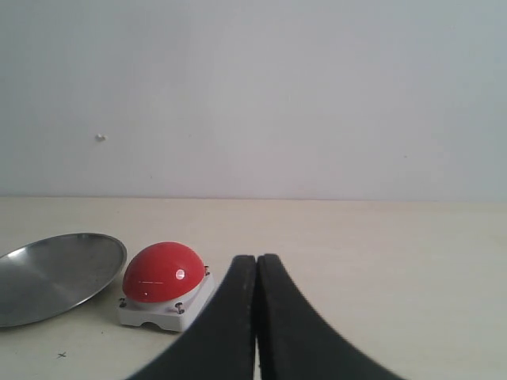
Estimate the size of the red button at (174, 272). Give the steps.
Real size ≈ 8.7 cm
Endpoints: (125, 272), (204, 272)
Size in the image = 204 - 125 = 79 px
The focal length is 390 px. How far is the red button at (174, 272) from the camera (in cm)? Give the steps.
Depth = focal length · real size / size in the image = 390 · 8.7 / 79 = 42.9 cm
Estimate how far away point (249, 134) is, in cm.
68.8
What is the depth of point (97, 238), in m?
0.59
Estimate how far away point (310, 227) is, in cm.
61.7
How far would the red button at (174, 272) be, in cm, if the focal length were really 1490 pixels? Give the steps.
Depth = focal length · real size / size in the image = 1490 · 8.7 / 79 = 164.1 cm
